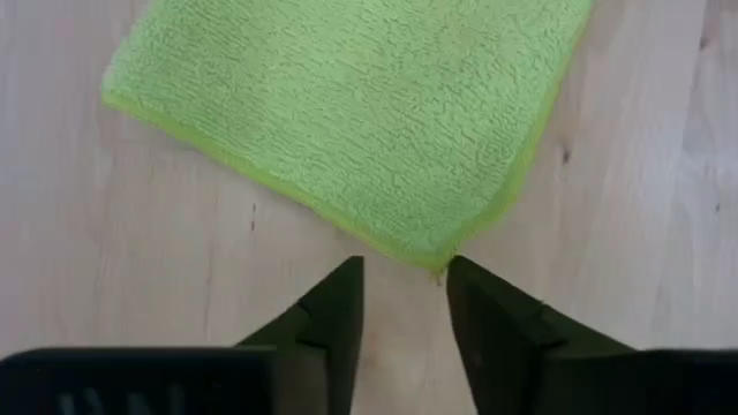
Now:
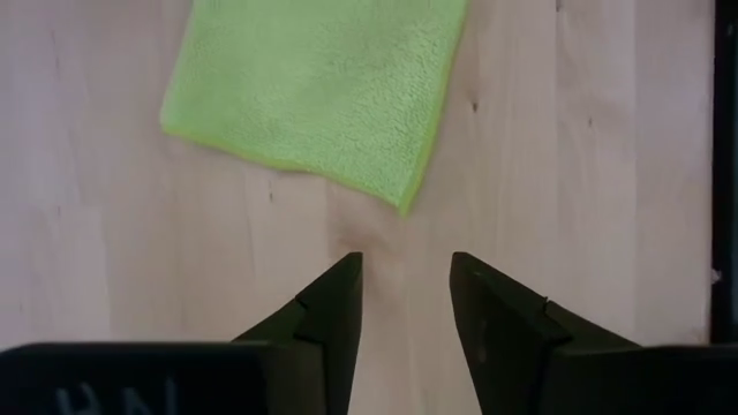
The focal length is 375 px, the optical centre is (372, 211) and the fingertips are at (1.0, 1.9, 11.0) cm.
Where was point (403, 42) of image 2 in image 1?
[493, 43]
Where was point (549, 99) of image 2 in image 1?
[668, 165]
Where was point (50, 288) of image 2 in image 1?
out of view
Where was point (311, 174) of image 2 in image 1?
[316, 209]
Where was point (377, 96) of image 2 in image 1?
[442, 112]
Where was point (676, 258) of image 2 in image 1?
out of view
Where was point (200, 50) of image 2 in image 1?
out of view
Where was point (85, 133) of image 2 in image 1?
out of view
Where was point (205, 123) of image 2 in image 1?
[176, 103]
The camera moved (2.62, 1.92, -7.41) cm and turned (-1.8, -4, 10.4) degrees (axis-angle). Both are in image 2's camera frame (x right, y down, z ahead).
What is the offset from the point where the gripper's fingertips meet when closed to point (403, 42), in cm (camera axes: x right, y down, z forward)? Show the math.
Same point in image 1: (493, 43)
Lens distortion: small
Corrected for the turn = (493, 43) rotated by (1.8, 4, -10.4) degrees = (490, 2)
Shift in x = 490 − 403 = 87 px
Pixels from centre = 490 − 372 = 118 px
Depth = (focal length × move right − pixels from centre × move ahead) / shift = (375 × 2.62 − 118 × (-7.41)) / 87 = (982.5 − (-874.38)) / 87 = 1856.88 / 87 = 21.3 cm
Right of the camera = (x − centre x) × depth / focal length = (403 − 372) × 21.3 / 375 = 1.8 cm
Down from the camera = (y − centre y) × depth / focal length = (42 − 211) × 21.3 / 375 = -9.6 cm
From the fingertips = (right, down, depth) − fingertips = (1.8, -9.6, 21.3) − (1.0, 1.9, 11.0) = (0.8, -11.5, 10.3) cm
Between the fingers? no
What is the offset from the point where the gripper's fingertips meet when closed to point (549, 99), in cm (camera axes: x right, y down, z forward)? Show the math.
Same point in image 1: (668, 165)
Lens distortion: small
Corrected for the turn = (668, 165) rotated by (1.8, 4, -10.4) degrees = (700, 91)
Shift in x = 700 − 549 = 151 px
Pixels from centre = 700 − 372 = 328 px
Depth = (focal length × move right − pixels from centre × move ahead) / shift = (375 × 2.62 − 328 × (-7.41)) / 151 = (982.5 − (-2430.48)) / 151 = 3412.98 / 151 = 22.6 cm
Right of the camera = (x − centre x) × depth / focal length = (549 − 372) × 22.6 / 375 = 10.7 cm
Down from the camera = (y − centre y) × depth / focal length = (99 − 211) × 22.6 / 375 = -6.7 cm
From the fingertips = (right, down, depth) − fingertips = (10.7, -6.7, 22.6) − (1.0, 1.9, 11.0) = (9.7, -8.6, 11.6) cm
Between the fingers? no
